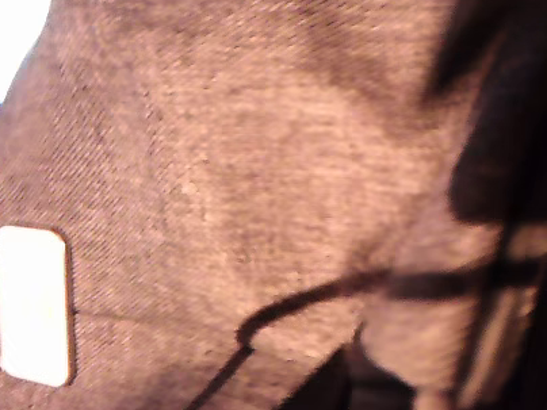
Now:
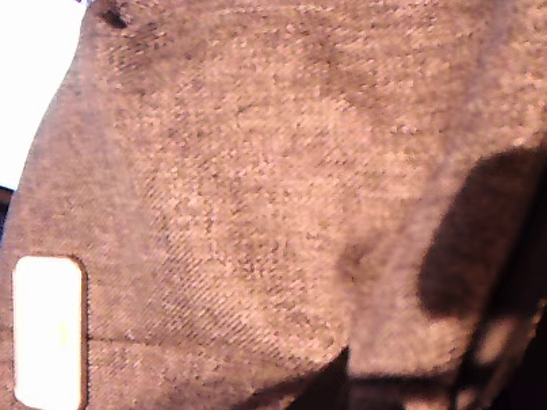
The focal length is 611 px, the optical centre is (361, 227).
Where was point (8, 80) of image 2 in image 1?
out of view
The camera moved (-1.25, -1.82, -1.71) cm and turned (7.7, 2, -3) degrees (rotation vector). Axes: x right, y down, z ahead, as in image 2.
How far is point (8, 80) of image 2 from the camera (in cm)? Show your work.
Same point in image 1: out of view, so can't triangulate
Depth by eye ≈ 46.3 cm
